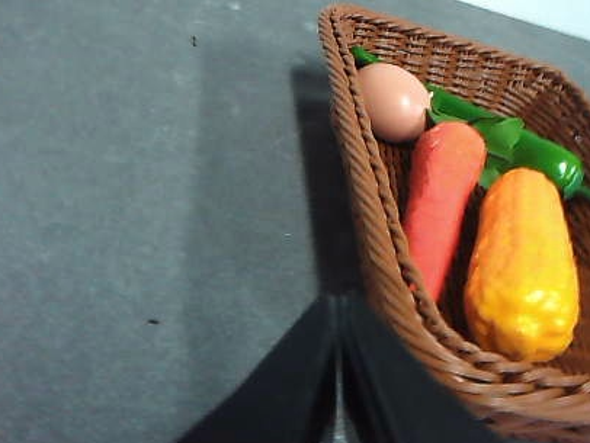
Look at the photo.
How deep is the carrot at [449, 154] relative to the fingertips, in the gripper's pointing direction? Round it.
22 cm.

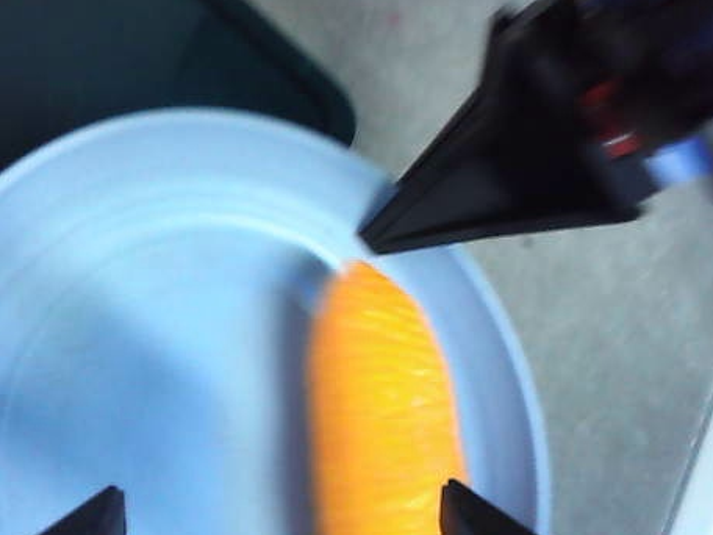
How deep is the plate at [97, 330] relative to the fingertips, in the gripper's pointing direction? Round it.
12 cm.

